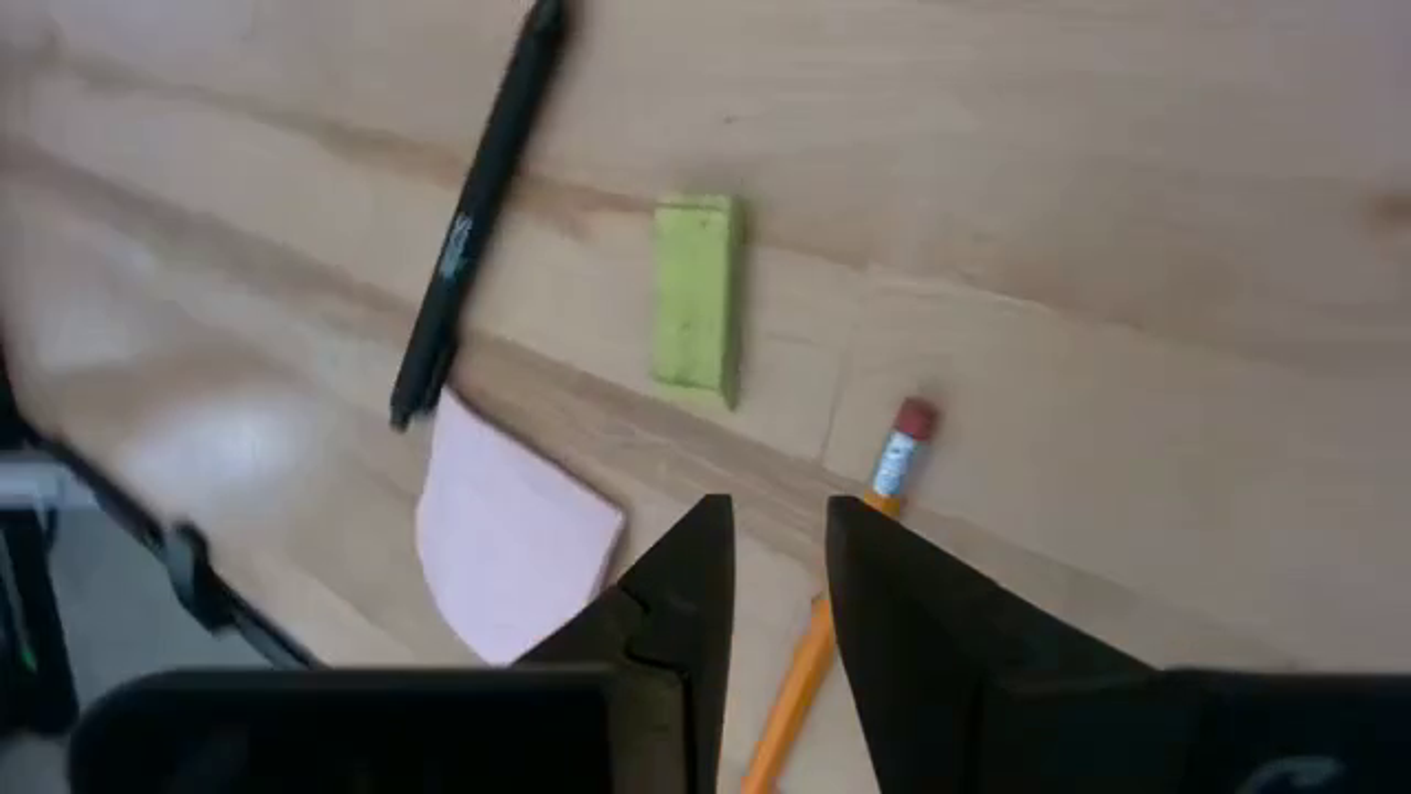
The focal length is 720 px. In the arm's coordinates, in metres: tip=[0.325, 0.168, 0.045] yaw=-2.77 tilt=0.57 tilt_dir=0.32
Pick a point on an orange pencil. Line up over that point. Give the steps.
Orange pencil: at (913, 428)
Where the gripper would land: (890, 421)
Gap right in the picture ≈ 0.005 m
Gap up in the picture ≈ 0.000 m
Picture right, in the arm's axes = (cos(yaw), sin(yaw)) = (cos(-2.77), sin(-2.77)) = (-0.932, -0.363)
Picture up, in the arm's axes = (-sin(yaw), cos(yaw)) = (0.363, -0.932)
Move = gap right · picture right + gap up · picture up = 0.005 · (-0.932, -0.363) + 0.000 · (0.363, -0.932) = (-0.005, -0.002) m
New position = tip + move = (0.325, 0.168) + (-0.005, -0.002) = (0.320, 0.166) m
Distance to move = √((-0.005)² + (-0.002)²) = 0.005 m
Already lined up (within 0.02 m)? 0.005 < 0.02, so yes
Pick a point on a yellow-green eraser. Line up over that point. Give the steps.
Yellow-green eraser: at (697, 219)
Where the gripper would land: (890, 421)
Gap right in the picture ≈ -0.047 m
Gap up in the picture ≈ 0.039 m
Picture right, in the arm's axes = (cos(yaw), sin(yaw)) = (cos(-2.77), sin(-2.77)) = (-0.932, -0.363)
Picture up, in the arm's axes = (-sin(yaw), cos(yaw)) = (0.363, -0.932)
Move = gap right · picture right + gap up · picture up = -0.047 · (-0.932, -0.363) + 0.039 · (0.363, -0.932) = (0.058, -0.019) m
New position = tip + move = (0.325, 0.168) + (0.058, -0.019) = (0.383, 0.149) m
Distance to move = √(0.058² + (-0.019)²) = 0.061 m
Already lined up (within 0.02 m)? 0.061 ≥ 0.02, so no
